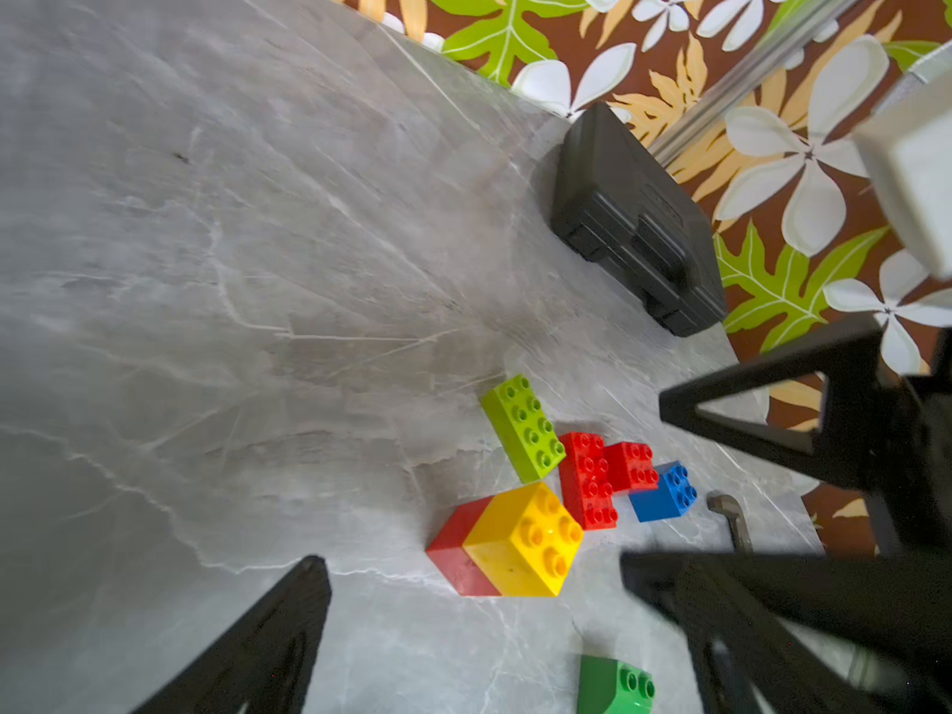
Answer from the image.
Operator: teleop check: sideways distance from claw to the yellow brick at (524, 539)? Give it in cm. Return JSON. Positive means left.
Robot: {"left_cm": -0.9}
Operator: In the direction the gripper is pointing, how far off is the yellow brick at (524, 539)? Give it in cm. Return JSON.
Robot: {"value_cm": 5.3}
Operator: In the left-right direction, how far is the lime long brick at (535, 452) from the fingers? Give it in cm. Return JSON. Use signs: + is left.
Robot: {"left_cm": -2.2}
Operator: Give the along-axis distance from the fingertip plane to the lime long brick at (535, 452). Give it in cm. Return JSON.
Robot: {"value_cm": 14.8}
